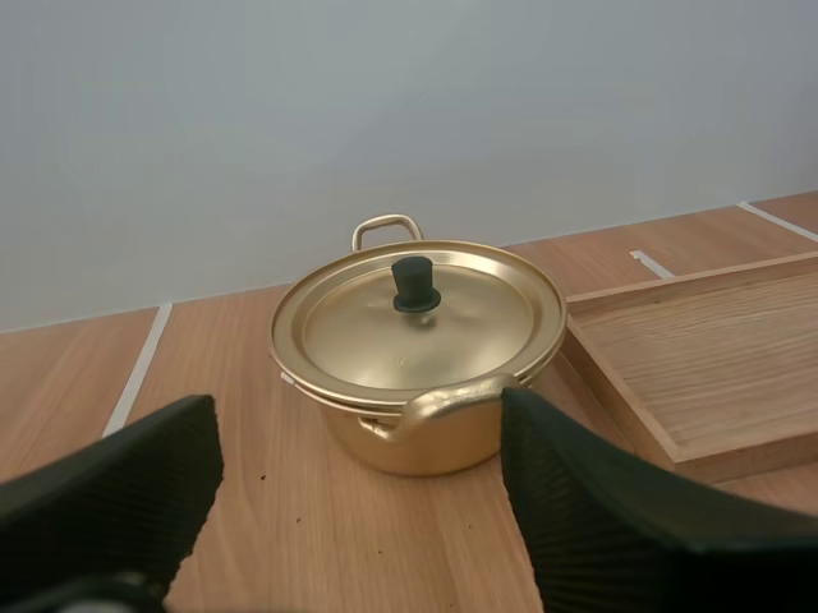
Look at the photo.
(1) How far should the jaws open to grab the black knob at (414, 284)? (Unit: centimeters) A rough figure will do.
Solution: 2 centimeters
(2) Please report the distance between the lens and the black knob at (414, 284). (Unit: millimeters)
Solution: 277 millimeters
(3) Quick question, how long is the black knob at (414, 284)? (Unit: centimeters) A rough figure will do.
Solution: 3 centimeters
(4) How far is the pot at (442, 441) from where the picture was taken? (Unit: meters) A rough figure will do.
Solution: 0.25 meters
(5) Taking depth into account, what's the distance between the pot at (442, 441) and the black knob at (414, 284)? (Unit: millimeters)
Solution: 86 millimeters
